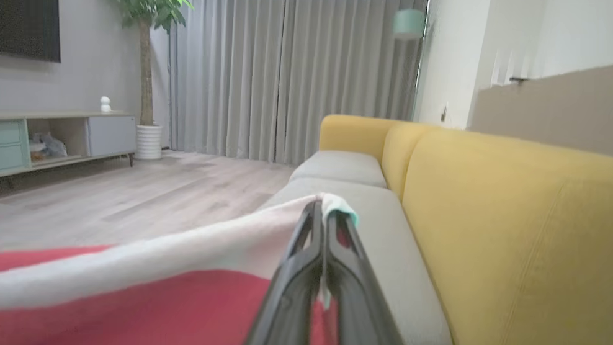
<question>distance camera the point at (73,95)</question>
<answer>2.63 m</answer>
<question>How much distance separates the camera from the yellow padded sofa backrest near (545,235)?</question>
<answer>0.42 m</answer>
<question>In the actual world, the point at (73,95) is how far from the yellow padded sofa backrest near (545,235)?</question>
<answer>3.27 m</answer>
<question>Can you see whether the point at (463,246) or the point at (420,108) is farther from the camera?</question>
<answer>the point at (420,108)</answer>
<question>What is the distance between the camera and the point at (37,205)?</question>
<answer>1.82 m</answer>
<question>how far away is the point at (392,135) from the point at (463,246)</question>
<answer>1.67 m</answer>
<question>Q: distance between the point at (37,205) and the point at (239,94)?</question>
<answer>2.35 m</answer>
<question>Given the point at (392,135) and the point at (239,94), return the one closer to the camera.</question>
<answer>the point at (392,135)</answer>
